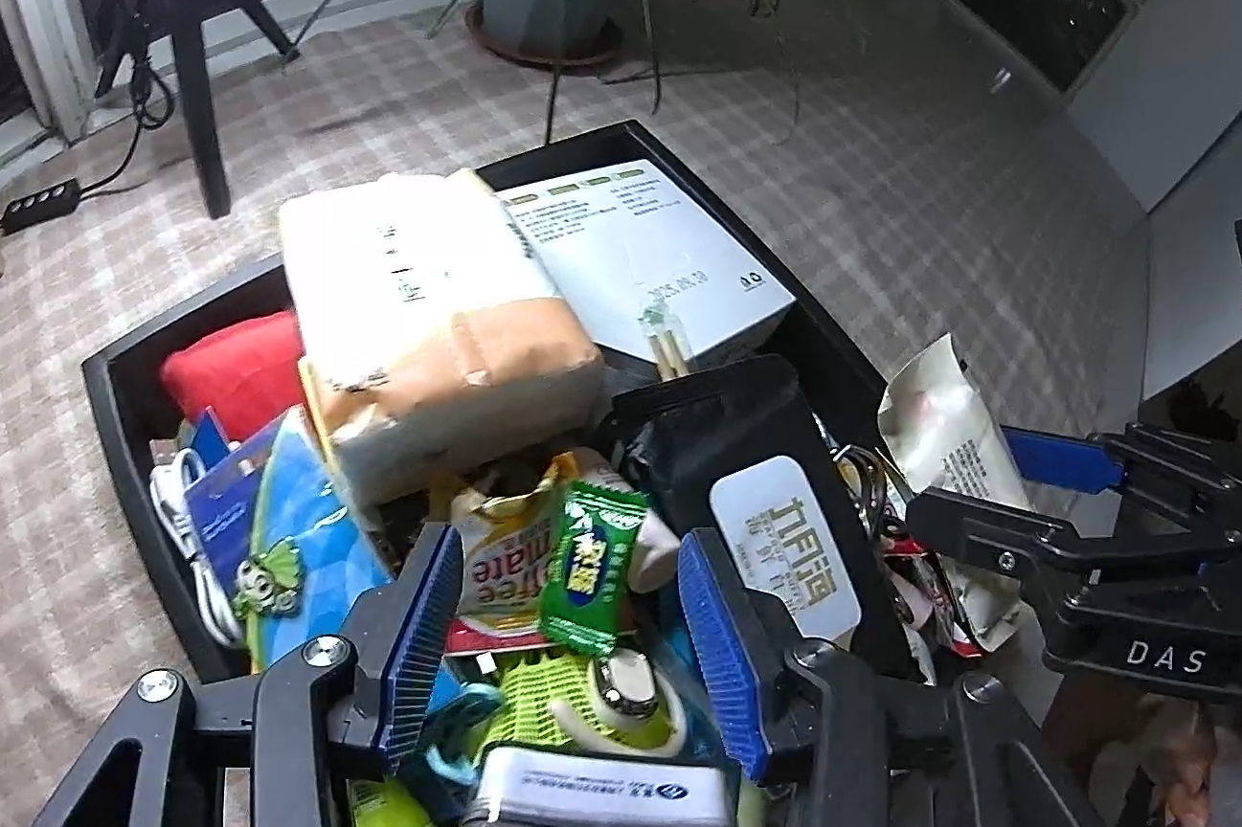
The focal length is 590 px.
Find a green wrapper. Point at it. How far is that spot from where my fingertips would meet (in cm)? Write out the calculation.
Where the fingertips would meet: at (570, 535), depth ≈ 13.1 cm
Green wrapper: at (592, 566), depth ≈ 16.1 cm
Forward = object depth − fingertip depth = 16.1 − 13.1 = 3.0 cm
Right of the fingertips ≈ 0.6 cm
Down from the fingertips ≈ 1.7 cm
Straight-line distance = √(forward² + right² + down²) = √(3.0² + 0.6² + 1.7²) = 3.5 cm
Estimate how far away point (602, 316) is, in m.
0.237
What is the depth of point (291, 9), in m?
0.391
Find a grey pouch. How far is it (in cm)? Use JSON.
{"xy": [601, 817], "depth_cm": 11.2}
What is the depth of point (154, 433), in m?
0.216
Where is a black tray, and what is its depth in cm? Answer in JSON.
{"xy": [123, 401], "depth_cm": 19.8}
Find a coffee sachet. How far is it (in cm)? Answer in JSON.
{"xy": [498, 566], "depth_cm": 16.6}
